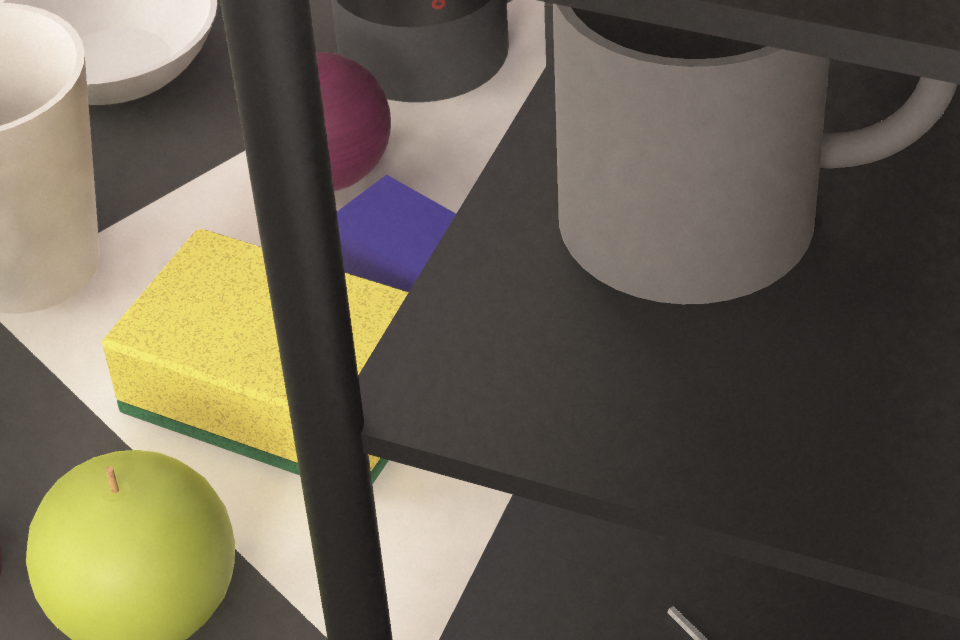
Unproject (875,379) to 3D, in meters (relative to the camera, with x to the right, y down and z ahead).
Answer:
(0.102, 0.015, 0.522)

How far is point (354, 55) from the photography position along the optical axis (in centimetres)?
87.0

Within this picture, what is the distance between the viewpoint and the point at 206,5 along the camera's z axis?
0.89 metres

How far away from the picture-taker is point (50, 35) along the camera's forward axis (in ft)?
2.51

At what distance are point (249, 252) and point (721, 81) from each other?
0.30 meters

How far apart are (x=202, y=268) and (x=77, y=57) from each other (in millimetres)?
90

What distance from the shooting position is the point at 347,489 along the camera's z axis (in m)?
0.53

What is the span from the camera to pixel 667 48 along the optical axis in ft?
1.87

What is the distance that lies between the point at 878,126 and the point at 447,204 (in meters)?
0.30

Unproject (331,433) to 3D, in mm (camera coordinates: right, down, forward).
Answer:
(-37, 29, 509)

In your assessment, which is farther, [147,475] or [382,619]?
[147,475]

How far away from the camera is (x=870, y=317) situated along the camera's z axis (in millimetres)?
539

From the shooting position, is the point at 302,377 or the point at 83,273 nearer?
the point at 302,377

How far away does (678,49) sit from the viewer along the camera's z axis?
0.57 metres

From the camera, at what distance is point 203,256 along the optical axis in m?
0.75

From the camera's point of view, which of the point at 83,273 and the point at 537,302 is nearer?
the point at 537,302

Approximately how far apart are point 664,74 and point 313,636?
10.42 inches
